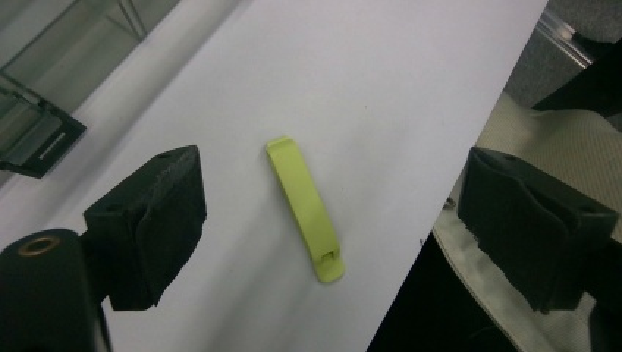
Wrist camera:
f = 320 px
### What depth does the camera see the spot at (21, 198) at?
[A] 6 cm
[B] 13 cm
[B]

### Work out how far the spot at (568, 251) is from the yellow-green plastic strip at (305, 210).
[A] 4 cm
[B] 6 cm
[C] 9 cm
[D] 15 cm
[C]

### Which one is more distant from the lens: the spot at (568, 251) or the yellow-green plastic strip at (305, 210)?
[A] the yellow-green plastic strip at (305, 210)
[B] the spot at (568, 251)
[A]

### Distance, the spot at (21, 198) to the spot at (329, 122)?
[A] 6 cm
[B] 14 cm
[B]

